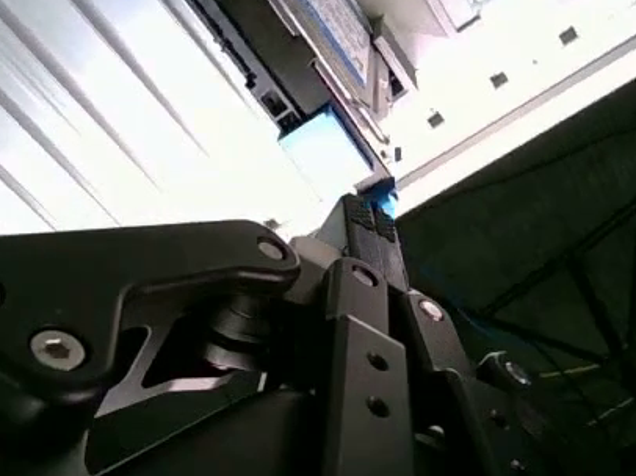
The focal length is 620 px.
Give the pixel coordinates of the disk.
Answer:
[317, 2]

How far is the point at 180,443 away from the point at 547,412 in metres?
0.07

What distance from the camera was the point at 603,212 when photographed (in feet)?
4.09

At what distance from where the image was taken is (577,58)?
0.33m

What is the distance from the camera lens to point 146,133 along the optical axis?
0.37 metres

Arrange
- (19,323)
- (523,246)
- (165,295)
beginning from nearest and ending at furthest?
(19,323) < (165,295) < (523,246)

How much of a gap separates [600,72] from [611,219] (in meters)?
1.01

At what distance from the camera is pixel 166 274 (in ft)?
0.31

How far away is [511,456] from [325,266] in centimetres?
5.9

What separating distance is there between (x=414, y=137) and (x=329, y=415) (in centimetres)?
30.0

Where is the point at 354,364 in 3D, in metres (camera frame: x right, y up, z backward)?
(0.005, -0.018, -0.089)

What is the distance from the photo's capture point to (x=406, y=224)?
1306mm

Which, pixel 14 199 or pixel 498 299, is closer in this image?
pixel 14 199

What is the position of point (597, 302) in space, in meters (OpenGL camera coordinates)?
(0.525, -0.123, -1.155)

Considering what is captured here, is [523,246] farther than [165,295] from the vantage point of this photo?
Yes

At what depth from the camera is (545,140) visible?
119.3 centimetres

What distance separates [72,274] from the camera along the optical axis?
3.30 inches

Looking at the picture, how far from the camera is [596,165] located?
3.956ft
